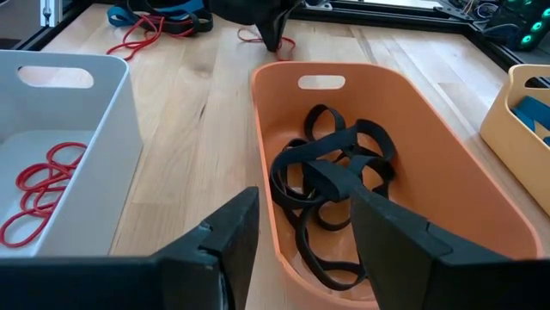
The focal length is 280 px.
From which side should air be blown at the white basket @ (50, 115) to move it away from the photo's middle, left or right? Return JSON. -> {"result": "right"}
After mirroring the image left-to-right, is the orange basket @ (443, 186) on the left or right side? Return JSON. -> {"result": "left"}
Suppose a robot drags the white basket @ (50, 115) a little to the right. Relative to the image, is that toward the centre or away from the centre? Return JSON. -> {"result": "toward the centre"}
